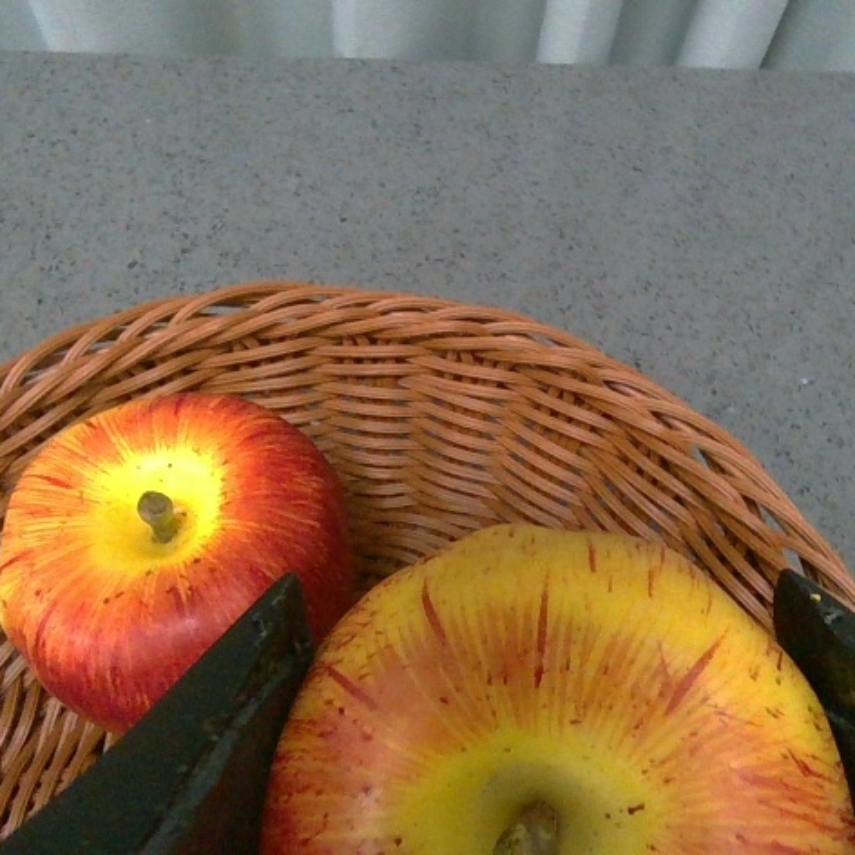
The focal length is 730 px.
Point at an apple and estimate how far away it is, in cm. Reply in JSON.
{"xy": [549, 710], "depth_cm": 7.3}
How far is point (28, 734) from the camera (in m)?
0.175
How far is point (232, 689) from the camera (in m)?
0.072
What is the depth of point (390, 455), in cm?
19.7
